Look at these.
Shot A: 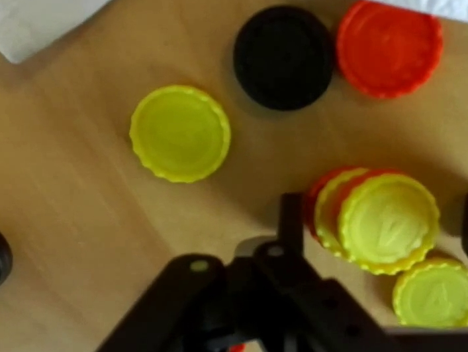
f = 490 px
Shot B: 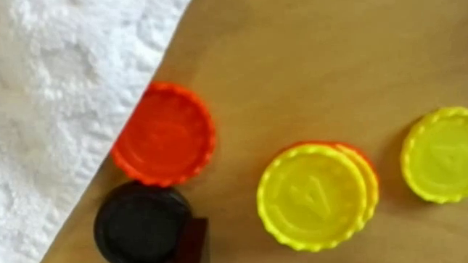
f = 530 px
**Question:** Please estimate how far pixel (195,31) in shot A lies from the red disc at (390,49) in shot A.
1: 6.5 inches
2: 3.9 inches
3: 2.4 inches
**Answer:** 3

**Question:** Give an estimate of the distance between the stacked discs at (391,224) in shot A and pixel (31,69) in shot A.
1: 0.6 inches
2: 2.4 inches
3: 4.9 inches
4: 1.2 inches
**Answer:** 3

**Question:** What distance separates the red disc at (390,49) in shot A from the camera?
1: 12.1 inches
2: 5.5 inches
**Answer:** 2

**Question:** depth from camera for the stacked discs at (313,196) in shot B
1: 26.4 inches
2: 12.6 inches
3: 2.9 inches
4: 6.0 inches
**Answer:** 4

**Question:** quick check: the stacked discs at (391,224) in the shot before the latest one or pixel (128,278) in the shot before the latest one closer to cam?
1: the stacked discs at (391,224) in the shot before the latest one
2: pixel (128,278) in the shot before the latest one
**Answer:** 1

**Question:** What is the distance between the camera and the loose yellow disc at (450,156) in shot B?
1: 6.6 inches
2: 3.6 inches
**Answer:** 1

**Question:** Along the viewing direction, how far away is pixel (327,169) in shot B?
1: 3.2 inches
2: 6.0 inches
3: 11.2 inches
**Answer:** 2

